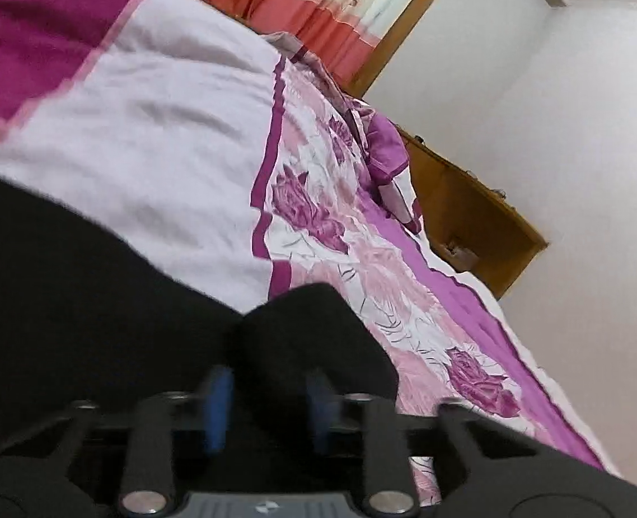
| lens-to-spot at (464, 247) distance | 2.22 m |
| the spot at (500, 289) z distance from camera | 2.02 m |
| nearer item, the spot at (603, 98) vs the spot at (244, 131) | the spot at (244, 131) |
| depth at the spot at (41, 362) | 0.12 m |
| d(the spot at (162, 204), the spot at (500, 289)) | 2.06 m |
